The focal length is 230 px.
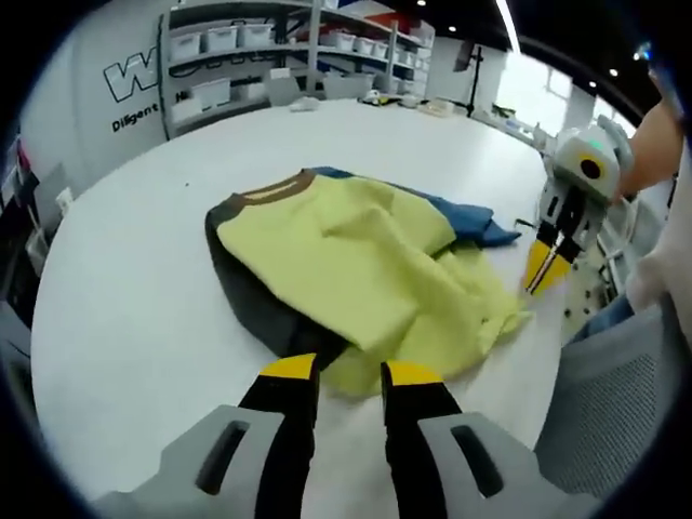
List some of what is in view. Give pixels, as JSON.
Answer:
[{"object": "round white table", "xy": [130, 314]}]

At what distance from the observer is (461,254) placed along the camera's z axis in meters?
0.241

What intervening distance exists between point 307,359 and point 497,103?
18.776 ft

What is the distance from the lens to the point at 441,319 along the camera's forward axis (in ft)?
0.533

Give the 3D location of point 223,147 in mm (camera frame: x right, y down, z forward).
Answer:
(-322, -282, 468)

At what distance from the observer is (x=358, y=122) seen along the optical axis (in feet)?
2.177

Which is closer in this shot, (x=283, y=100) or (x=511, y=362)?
(x=511, y=362)

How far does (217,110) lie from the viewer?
1.429 meters

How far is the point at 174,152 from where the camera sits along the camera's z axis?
1.576 ft

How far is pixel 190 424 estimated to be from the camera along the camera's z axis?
103 mm

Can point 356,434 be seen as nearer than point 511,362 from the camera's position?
Yes

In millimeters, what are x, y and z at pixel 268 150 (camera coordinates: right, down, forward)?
(-177, -233, 435)

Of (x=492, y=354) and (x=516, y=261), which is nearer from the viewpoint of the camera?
(x=492, y=354)

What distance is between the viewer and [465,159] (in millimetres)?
514

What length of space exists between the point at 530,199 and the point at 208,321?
2.075ft

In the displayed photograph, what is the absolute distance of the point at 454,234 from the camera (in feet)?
0.756

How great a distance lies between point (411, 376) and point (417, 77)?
513.0 centimetres

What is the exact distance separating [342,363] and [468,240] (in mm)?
206
